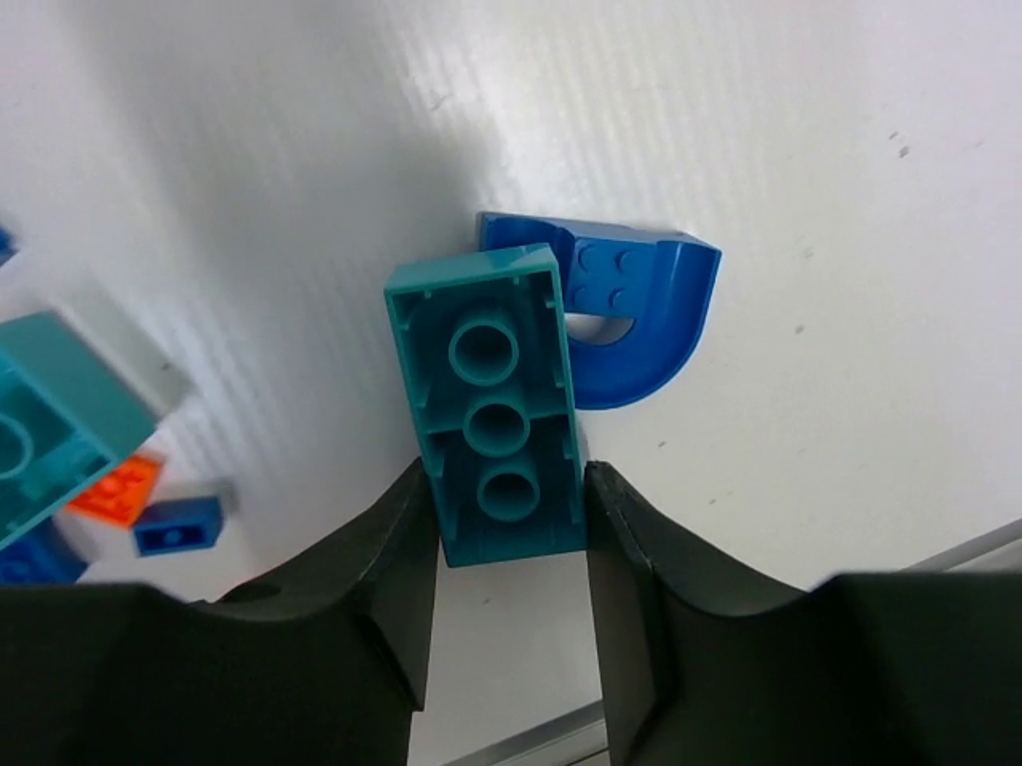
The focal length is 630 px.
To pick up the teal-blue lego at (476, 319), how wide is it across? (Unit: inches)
1.2 inches

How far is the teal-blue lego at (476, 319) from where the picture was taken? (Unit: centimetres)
10.8 centimetres

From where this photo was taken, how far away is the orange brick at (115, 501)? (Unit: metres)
0.136 metres

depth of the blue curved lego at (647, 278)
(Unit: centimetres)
13.4 centimetres

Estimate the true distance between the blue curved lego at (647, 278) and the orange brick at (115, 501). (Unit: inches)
4.9 inches

